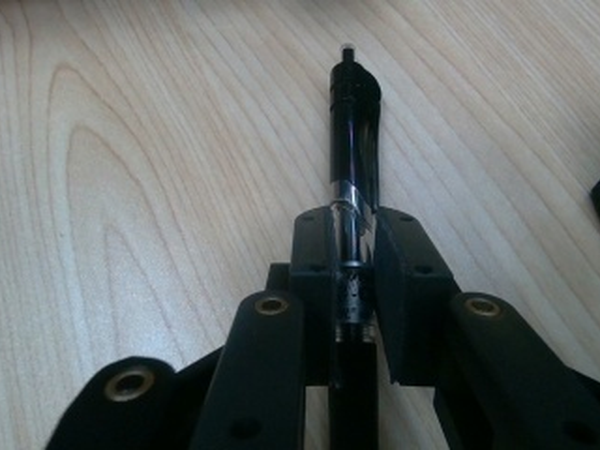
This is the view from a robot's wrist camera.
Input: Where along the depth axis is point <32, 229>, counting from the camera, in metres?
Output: ~0.120 metres
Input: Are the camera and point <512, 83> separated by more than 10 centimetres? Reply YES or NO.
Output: YES
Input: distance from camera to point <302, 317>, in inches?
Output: ~2.7 inches
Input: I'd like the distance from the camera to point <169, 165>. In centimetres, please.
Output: ~12.7 centimetres
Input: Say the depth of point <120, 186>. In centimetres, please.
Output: ~12.5 centimetres
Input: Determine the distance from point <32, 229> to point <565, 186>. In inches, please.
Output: ~6.3 inches
